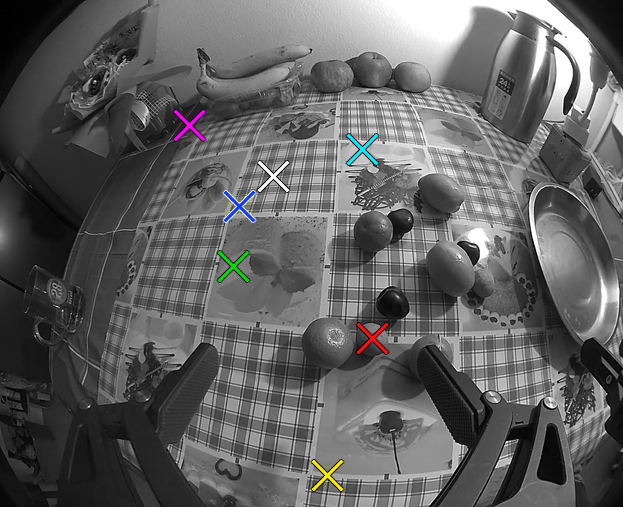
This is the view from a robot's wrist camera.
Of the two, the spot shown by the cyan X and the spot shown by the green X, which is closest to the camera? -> The spot shown by the green X.
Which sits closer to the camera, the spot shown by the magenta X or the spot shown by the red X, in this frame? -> The spot shown by the red X.
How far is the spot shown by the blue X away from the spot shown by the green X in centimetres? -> 7.7 centimeters.
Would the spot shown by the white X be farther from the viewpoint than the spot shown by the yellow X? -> Yes.
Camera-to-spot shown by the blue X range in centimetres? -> 26.8 centimeters.
